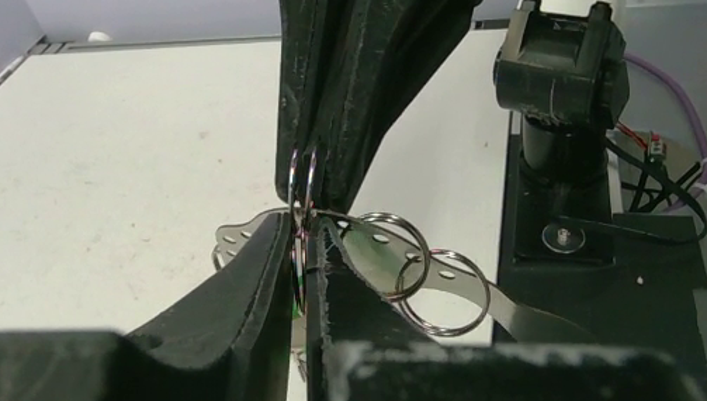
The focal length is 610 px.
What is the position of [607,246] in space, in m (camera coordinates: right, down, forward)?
(0.183, 0.033, 0.450)

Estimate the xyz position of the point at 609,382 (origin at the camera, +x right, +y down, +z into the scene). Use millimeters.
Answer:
(13, 9, 33)

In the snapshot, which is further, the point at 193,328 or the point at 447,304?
the point at 447,304

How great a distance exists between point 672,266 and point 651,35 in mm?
295

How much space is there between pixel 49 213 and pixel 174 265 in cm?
18.3

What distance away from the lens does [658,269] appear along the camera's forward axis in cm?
43.4

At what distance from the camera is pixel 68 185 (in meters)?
0.637

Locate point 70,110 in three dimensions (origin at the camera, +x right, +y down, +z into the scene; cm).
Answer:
(-35.7, -11.4, 74.3)

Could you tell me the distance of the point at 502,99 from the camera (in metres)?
0.431

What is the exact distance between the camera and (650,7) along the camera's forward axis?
0.657 meters

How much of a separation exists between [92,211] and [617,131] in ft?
1.640

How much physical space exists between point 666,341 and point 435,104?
1.005 ft

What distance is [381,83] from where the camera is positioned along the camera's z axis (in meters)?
0.136

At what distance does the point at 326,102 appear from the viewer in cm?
13.9

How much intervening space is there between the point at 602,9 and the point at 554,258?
0.578 ft

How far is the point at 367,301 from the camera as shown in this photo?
92mm

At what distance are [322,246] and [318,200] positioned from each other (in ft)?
0.088

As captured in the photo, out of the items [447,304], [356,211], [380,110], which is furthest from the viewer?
[356,211]

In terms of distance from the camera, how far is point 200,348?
0.071 m

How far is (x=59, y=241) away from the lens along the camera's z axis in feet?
1.893

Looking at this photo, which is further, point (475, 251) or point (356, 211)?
point (356, 211)

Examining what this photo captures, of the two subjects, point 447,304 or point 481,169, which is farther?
point 481,169

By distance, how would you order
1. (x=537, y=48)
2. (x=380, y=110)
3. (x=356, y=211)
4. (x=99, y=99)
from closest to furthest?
(x=380, y=110)
(x=537, y=48)
(x=356, y=211)
(x=99, y=99)
